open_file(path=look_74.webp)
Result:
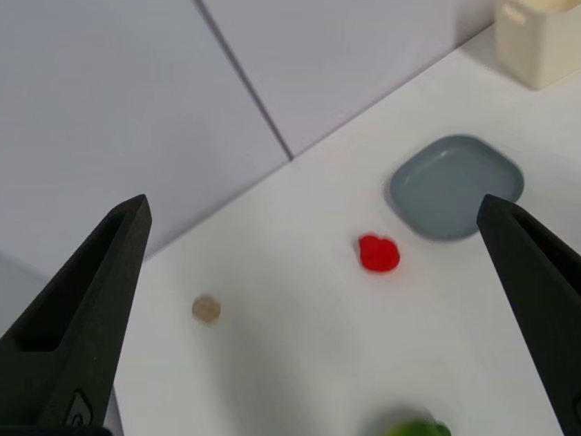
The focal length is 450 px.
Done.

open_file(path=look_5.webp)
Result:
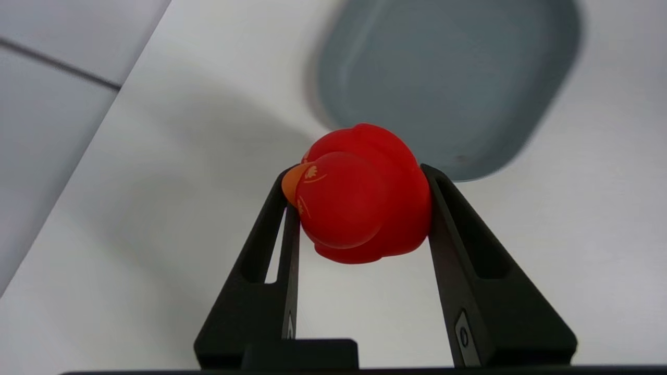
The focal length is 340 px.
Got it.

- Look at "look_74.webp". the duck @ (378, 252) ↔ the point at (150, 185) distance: 0.32 metres
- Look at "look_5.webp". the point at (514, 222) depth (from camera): 0.21 metres
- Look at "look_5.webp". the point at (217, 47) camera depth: 0.26 metres
